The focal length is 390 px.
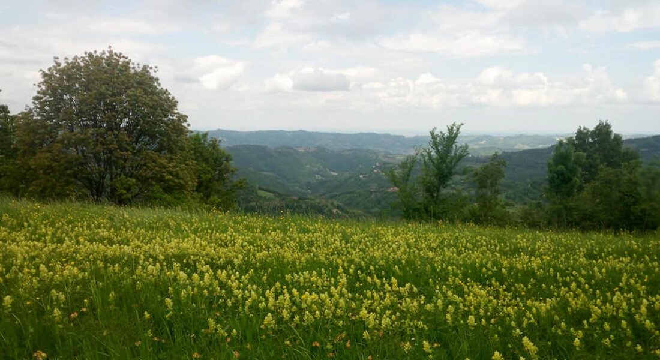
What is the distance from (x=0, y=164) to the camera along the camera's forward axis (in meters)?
34.1

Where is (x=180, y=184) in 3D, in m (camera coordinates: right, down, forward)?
(-11.86, 0.36, 31.25)

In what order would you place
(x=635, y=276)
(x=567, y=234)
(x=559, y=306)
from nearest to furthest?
(x=559, y=306) < (x=635, y=276) < (x=567, y=234)

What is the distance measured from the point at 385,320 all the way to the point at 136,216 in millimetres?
10215

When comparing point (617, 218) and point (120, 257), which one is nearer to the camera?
point (120, 257)

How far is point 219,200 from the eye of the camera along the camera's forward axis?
42.3 meters

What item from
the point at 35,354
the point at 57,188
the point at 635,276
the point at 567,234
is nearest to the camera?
the point at 35,354

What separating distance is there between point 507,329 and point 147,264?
5.66 m

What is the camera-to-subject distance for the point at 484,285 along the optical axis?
6.81 metres

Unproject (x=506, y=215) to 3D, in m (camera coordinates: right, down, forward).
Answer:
(16.01, 3.18, 35.59)

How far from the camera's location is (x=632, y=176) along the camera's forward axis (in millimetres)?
30328

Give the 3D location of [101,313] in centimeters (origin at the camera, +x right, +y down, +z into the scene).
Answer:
(-285, 166, 489)

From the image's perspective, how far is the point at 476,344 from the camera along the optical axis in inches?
172

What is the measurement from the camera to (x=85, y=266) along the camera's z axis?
21.0ft

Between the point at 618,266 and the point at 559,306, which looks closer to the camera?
the point at 559,306

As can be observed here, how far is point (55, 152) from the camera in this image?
2681cm

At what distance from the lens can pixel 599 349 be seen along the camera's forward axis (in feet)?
13.6

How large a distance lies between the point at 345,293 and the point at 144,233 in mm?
6210

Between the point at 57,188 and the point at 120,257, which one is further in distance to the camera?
the point at 57,188

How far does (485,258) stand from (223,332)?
5835 millimetres

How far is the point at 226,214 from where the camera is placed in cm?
1442

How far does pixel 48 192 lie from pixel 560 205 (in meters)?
50.6

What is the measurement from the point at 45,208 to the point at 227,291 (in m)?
10.2
